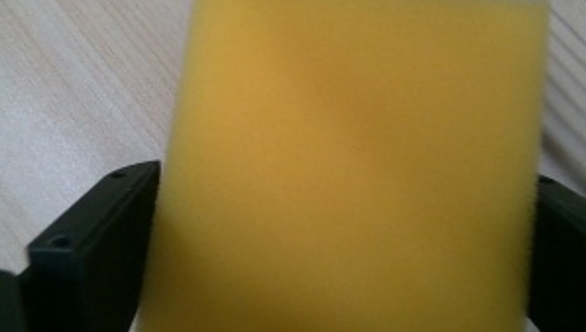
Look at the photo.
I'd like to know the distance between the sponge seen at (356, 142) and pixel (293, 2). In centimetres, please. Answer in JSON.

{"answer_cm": 2.7}

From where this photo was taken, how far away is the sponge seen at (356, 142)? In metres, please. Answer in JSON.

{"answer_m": 0.072}

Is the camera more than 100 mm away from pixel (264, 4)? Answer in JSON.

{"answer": false}

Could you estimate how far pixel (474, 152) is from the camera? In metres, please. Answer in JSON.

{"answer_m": 0.072}

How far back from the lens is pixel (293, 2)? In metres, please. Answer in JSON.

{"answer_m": 0.074}

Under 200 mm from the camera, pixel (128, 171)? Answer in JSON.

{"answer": true}

